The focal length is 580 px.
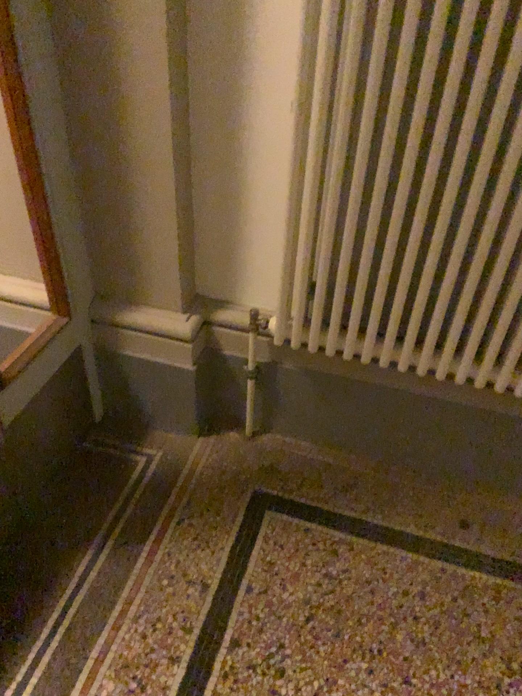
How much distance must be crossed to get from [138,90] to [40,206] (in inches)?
14.8

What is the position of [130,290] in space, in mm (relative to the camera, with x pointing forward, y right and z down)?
(1568, -351, -135)

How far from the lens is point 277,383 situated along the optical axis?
168 centimetres

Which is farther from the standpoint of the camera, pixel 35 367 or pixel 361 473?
pixel 361 473

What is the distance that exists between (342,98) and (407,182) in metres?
0.21

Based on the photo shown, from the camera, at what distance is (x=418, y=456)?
1702 mm

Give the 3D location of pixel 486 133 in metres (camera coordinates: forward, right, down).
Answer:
(1.07, 0.42, -0.38)

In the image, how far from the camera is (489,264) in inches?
49.4

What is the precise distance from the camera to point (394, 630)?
4.50 ft

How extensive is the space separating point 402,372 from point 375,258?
1.03 ft

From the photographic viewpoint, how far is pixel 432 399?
155 centimetres

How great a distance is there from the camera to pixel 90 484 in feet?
5.43

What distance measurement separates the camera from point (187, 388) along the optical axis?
1648 millimetres

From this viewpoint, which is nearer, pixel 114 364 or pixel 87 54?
pixel 87 54

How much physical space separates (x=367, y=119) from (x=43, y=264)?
866mm

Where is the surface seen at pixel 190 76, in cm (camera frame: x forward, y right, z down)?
(127, -15, -58)

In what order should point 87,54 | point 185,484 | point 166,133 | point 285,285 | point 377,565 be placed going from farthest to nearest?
point 185,484 > point 377,565 > point 285,285 > point 166,133 > point 87,54

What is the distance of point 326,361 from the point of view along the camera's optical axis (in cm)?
155

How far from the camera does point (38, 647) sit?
4.28 feet

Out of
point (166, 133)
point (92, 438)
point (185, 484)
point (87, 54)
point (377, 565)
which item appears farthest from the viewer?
point (92, 438)

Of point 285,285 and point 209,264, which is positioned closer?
point 285,285

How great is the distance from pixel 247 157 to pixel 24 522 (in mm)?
1066

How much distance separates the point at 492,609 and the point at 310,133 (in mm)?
1209
